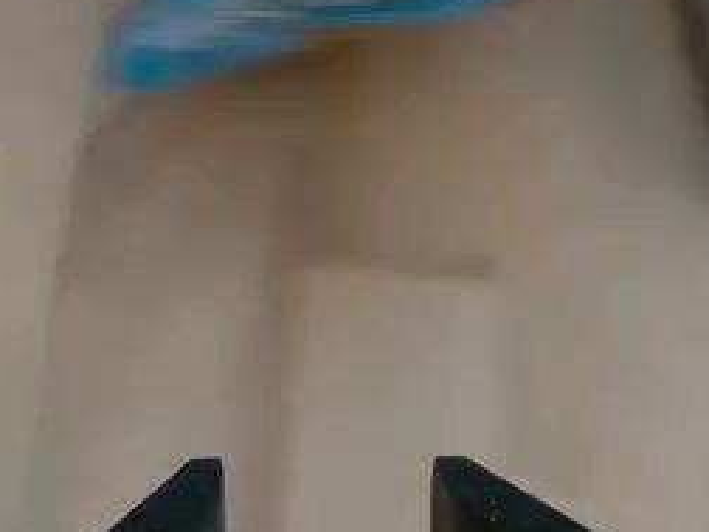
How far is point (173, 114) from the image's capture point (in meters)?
0.20

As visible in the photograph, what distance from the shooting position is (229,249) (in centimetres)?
19.3

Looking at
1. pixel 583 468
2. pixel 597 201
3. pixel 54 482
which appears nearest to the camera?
pixel 54 482

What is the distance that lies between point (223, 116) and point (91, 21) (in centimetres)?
4.0

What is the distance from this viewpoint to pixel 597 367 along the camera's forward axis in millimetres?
198

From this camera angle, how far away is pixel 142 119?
0.20m

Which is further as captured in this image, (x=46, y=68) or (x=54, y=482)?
(x=46, y=68)

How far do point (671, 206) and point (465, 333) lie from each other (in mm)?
61

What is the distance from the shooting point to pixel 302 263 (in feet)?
0.64

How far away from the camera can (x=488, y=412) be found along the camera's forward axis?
7.41 inches

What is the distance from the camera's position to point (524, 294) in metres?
0.20

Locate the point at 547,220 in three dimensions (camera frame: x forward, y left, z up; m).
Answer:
(0.211, -0.042, 0.010)

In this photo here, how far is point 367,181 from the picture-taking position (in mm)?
207

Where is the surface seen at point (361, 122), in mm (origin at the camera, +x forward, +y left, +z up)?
(213, -1, 32)

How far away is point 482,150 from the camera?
0.22m

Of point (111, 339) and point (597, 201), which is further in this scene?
point (597, 201)

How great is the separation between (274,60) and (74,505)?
11.1cm

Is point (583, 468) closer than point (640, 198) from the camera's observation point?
Yes

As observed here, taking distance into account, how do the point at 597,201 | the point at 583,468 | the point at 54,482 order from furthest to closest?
the point at 597,201 > the point at 583,468 > the point at 54,482

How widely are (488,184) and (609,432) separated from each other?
60 millimetres

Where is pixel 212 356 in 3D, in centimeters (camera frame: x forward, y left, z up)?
(18.2, 2.9, -1.8)
